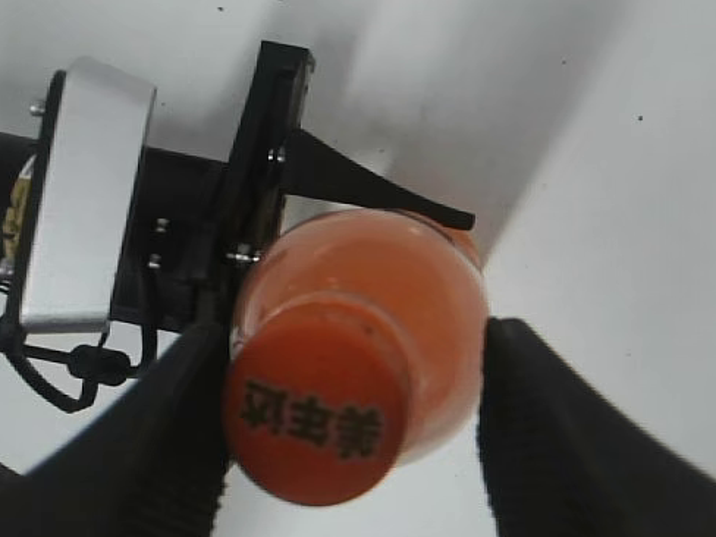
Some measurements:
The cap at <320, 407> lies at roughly 10.5 centimeters from the camera.
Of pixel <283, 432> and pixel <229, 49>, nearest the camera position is pixel <283, 432>.
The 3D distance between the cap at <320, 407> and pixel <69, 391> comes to 30.7 centimeters.
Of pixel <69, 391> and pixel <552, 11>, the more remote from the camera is pixel <69, 391>.
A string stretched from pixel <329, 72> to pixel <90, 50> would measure 11.9 centimeters.
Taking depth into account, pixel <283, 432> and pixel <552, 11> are 26.2 centimeters apart.
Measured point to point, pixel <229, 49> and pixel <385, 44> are 7.4 centimeters apart.
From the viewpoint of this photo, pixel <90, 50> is 34.8 centimeters away.
